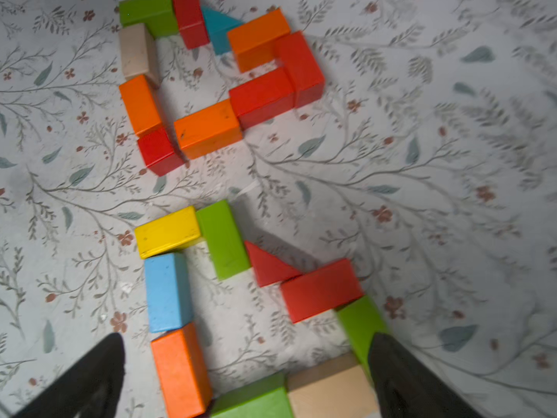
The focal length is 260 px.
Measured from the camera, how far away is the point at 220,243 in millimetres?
221

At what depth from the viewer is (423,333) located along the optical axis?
236 mm

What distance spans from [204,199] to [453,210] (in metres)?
0.234

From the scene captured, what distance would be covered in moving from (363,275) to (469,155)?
14.8 centimetres

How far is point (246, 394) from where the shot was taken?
214mm

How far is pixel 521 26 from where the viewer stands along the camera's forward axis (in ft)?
0.954

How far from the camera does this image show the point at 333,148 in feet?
0.878

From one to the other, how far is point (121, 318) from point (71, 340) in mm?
52

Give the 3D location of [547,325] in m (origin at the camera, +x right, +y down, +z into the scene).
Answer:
(0.214, 0.086, 0.236)

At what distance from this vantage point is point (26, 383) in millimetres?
225

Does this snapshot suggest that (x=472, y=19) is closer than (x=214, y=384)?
No

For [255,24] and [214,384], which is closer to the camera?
[214,384]

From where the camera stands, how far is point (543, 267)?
24.5cm

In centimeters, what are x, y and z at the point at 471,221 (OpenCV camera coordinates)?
(17.0, 1.0, 25.3)

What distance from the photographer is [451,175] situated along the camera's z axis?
0.261m

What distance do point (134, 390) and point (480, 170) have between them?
0.369m

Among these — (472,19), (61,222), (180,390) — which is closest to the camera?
(180,390)

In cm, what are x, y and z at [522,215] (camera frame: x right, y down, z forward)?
(21.3, 0.5, 25.4)

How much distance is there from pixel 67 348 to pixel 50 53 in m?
0.324

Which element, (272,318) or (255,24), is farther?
(255,24)

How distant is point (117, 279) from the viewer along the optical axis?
243 millimetres

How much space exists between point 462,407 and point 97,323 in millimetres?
280

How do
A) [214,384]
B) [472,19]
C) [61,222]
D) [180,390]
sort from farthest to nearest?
[472,19], [61,222], [214,384], [180,390]
